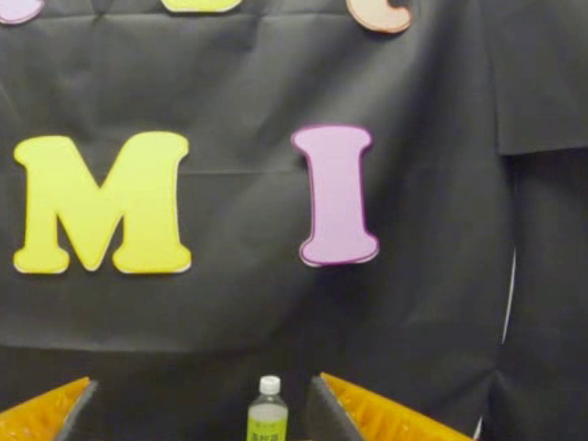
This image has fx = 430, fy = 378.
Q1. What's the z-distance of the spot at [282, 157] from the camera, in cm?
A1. Estimated at 84.6 cm.

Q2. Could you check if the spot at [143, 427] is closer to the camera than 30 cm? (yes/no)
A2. no

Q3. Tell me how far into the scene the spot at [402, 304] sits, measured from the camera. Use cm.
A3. Estimated at 89.1 cm.

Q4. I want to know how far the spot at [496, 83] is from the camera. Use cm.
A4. I'd say 96.1 cm.

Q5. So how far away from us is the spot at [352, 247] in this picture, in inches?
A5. About 34.1 in from the camera.

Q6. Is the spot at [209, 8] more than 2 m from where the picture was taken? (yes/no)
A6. no

